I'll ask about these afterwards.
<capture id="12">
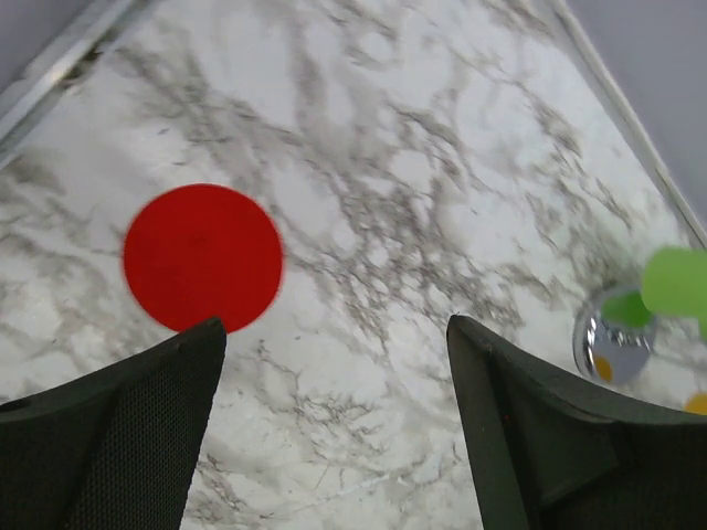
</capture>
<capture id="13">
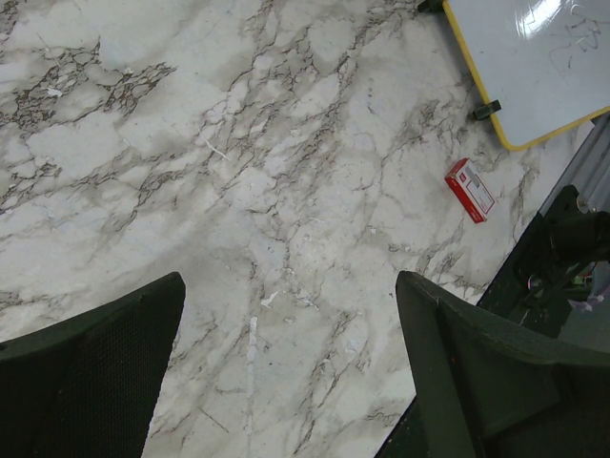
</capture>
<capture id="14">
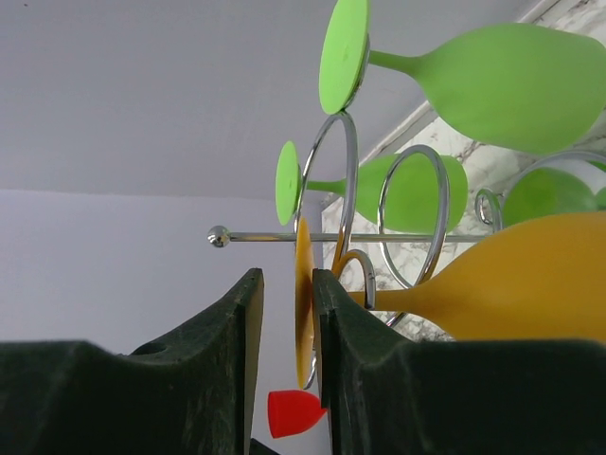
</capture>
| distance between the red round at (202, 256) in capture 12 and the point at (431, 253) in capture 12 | 0.296 m. |
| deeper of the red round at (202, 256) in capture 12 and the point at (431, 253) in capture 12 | The point at (431, 253) in capture 12. |
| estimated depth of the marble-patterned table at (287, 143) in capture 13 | 0.347 m. |
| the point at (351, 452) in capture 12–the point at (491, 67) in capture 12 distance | 0.449 m. |
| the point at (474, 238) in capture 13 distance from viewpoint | 0.443 m. |
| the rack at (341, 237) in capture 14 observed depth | 0.169 m. |
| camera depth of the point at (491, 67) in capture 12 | 0.478 m. |
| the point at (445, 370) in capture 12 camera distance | 0.503 m. |
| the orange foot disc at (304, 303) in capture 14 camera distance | 0.156 m. |
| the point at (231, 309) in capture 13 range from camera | 0.300 m. |
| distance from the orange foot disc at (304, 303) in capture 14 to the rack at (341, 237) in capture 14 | 0.035 m. |
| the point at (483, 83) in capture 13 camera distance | 0.455 m. |
